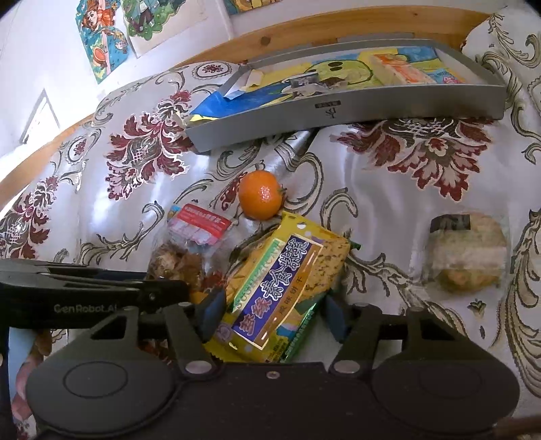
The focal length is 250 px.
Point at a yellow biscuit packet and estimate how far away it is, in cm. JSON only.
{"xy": [281, 281], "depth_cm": 14.7}
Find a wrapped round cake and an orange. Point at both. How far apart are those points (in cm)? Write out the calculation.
Wrapped round cake: at (468, 252), depth ≈ 11.0 cm
Orange: at (260, 195), depth ≈ 17.7 cm
Gap in the image plane ≈ 12.4 cm
Depth gap = 17.7 − 11.0 = 6.7 cm
Total distance = √(gap in the image plane² + depth gap²) = √(12.4² + 6.7²) = 14.1 cm
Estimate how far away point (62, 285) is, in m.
0.09
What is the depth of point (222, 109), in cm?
31.4
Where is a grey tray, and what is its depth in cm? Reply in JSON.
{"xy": [372, 108], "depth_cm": 19.2}
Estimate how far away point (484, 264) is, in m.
0.10
